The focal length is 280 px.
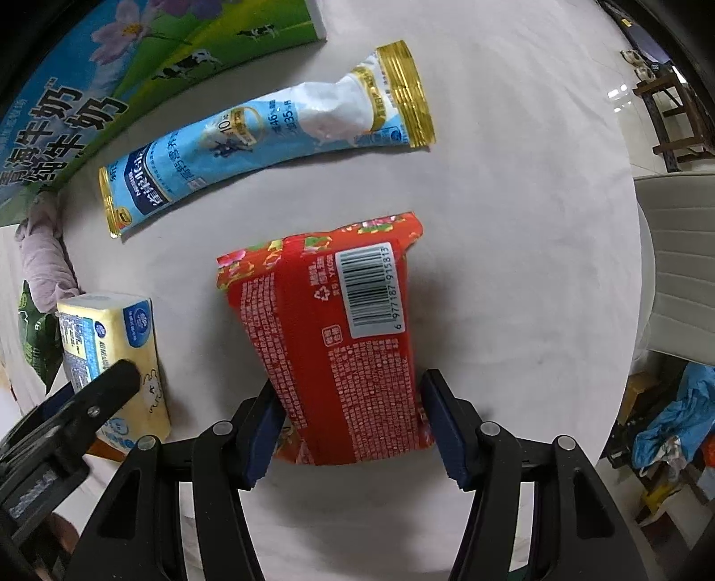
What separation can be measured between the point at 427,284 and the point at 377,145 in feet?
0.196

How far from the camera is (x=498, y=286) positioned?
0.336ft

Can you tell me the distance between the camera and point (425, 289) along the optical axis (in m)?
0.107

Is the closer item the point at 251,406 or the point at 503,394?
the point at 251,406

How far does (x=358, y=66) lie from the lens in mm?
85

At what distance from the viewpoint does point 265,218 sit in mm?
104

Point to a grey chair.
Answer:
[679,259]

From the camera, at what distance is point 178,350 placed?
120mm

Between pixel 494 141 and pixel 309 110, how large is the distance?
76mm

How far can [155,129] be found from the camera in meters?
0.096

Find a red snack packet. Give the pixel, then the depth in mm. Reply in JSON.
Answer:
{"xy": [339, 349], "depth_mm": 84}

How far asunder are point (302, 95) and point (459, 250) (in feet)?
0.287

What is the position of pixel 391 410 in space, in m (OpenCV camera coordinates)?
(0.013, 0.038, 0.092)

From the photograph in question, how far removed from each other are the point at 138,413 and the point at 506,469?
0.516 ft

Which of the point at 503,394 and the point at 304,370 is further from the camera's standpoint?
the point at 503,394

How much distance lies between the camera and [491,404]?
0.370 feet

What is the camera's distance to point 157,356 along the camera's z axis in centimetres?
12.3

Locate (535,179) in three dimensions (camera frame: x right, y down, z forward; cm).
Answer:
(7.8, -5.4, 9.3)

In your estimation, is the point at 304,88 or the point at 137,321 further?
the point at 137,321
